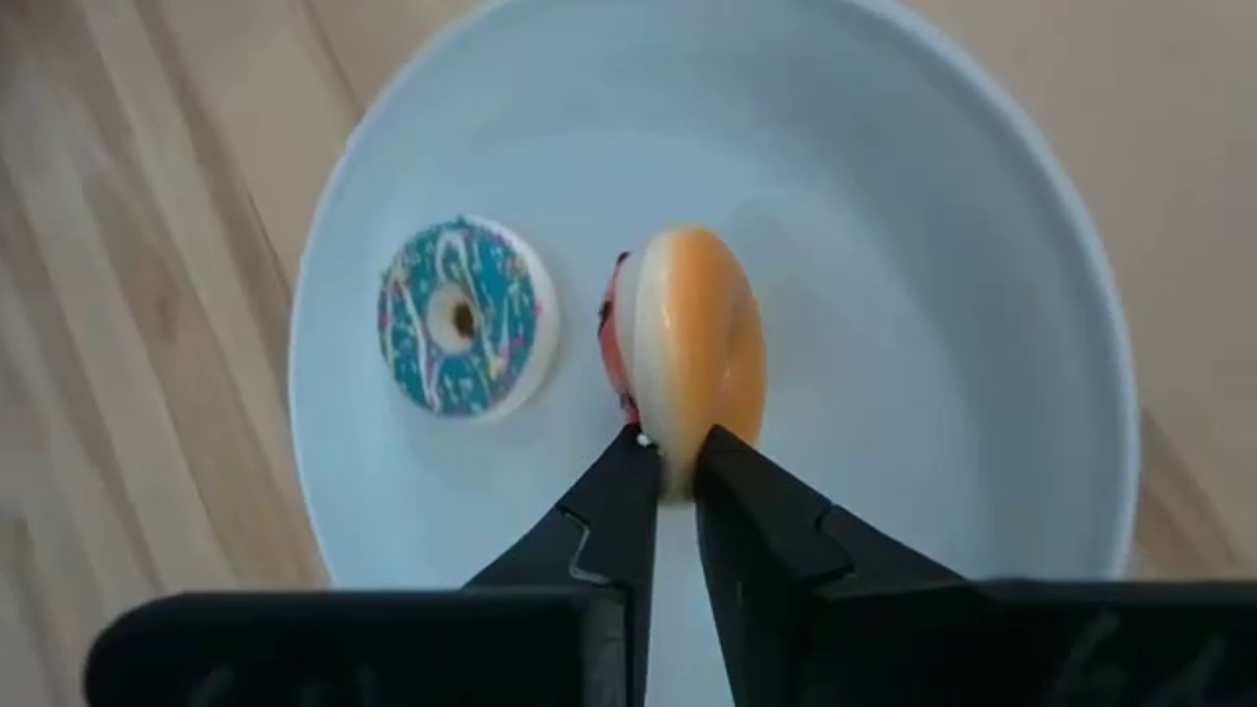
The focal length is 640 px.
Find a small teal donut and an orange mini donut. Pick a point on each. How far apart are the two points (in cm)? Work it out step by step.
Small teal donut: at (464, 317), depth ~ 15.0 cm
Orange mini donut: at (678, 317), depth ~ 9.5 cm
Difference in the image plane ~ 4.6 cm
Depth difference = 15.0 - 9.5 = 5.5 cm
Straight-line distance = sqrt(difference in the image plane**2 + depth difference**2) = sqrt(4.6**2 + 5.5**2) = 7.2 cm
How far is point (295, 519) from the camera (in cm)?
21.1
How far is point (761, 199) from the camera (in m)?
0.126
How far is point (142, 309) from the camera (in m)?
0.244
